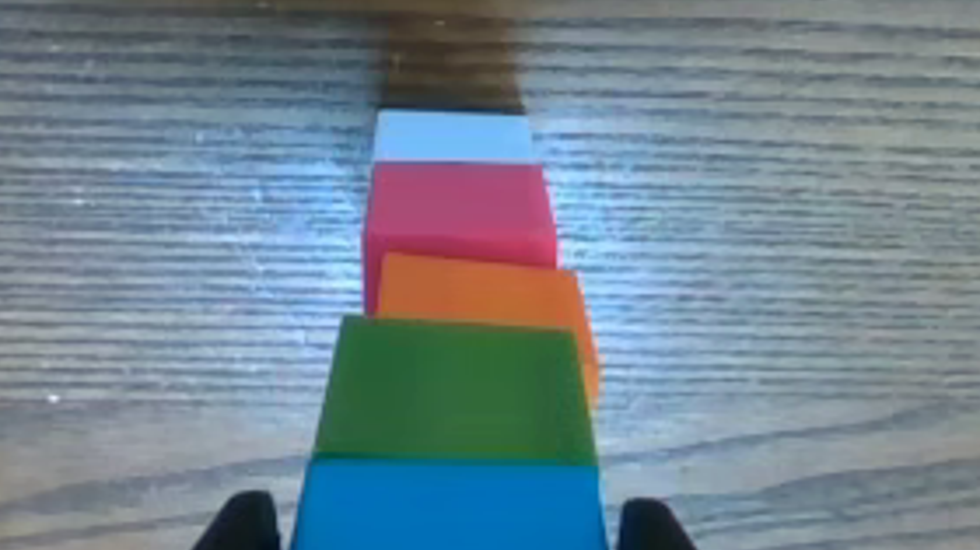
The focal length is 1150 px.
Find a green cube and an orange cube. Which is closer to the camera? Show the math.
Green cube: pixel (449, 390), depth ≈ 10.6 cm
Orange cube: pixel (439, 289), depth ≈ 14.5 cm
Compare the depths: 10.6 < 14.5
Closer to the camera: green cube
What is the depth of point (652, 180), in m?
0.203
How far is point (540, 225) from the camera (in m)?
0.159
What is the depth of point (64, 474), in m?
0.224
